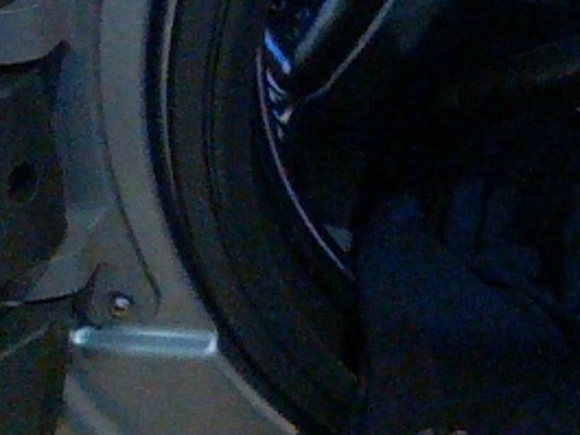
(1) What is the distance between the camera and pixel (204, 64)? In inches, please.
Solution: about 11.5 inches
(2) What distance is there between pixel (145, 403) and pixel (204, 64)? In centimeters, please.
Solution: about 14.9 centimeters
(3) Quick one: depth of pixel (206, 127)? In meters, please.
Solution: about 0.305 meters
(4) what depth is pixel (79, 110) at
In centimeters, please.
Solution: about 29.9 centimeters
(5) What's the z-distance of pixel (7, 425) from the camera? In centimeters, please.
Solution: about 29.8 centimeters
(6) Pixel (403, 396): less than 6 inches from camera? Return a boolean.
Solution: false
